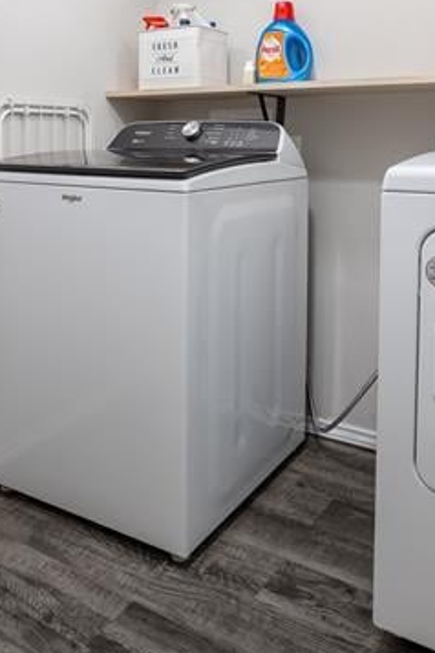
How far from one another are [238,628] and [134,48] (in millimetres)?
1841

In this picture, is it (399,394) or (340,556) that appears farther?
(340,556)

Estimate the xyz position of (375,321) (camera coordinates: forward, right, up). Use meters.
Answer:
(2.08, 0.51, 0.03)

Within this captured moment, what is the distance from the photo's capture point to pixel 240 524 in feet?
5.95

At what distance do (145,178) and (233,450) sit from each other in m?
0.75

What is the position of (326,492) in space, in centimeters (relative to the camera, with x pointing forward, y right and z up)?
(196, 31, -45)

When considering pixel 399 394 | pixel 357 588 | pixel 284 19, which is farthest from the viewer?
pixel 284 19

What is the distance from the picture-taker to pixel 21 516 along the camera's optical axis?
1.85m

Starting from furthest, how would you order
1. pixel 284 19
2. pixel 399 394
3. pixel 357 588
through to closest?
pixel 284 19
pixel 357 588
pixel 399 394

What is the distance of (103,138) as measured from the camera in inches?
86.5

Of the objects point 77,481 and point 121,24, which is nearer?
point 77,481

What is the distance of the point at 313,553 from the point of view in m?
1.70

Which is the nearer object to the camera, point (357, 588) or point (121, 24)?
point (357, 588)

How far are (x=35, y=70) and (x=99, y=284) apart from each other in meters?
0.82

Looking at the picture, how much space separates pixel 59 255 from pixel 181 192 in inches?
16.6

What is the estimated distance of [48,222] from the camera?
5.24 ft

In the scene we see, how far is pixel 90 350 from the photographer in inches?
63.6

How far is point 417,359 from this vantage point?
3.97ft

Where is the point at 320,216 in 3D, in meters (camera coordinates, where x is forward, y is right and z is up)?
(2.10, 0.35, 0.38)

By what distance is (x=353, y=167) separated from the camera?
1987 millimetres

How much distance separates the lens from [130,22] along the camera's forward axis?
2.16m

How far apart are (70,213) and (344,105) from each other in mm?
982

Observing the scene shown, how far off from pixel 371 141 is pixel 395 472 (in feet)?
3.55
